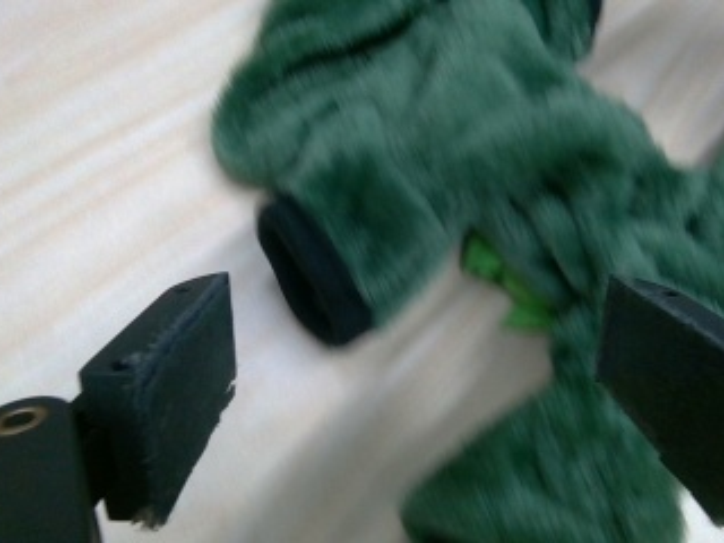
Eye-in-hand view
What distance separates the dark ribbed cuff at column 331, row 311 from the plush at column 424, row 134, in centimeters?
about 6.6 cm
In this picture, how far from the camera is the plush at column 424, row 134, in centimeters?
about 16.0 cm
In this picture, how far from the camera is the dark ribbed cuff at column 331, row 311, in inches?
about 5.5 in
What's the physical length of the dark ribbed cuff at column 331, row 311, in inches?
about 1.8 in
